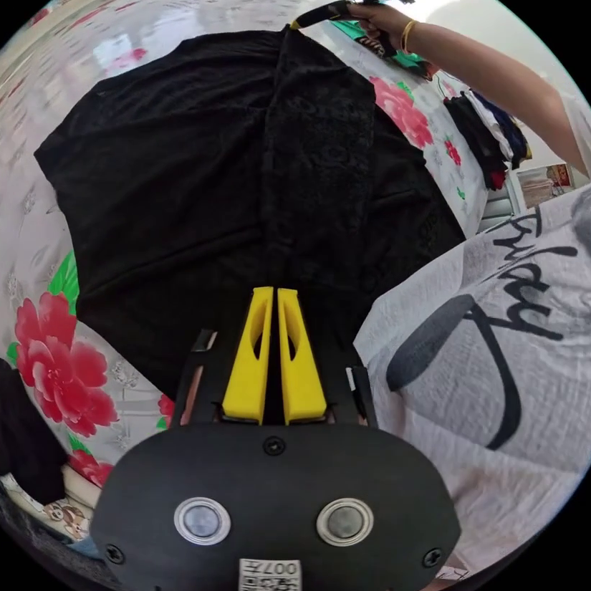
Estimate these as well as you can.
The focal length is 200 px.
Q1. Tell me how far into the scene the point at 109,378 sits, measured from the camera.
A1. about 14.6cm

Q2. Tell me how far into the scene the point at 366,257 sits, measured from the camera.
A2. about 23.1cm

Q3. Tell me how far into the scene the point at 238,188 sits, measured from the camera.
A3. about 17.6cm

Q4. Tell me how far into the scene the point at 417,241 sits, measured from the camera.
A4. about 26.1cm

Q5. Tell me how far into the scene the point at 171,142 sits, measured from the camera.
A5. about 14.6cm

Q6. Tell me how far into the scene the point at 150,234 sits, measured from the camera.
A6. about 14.9cm

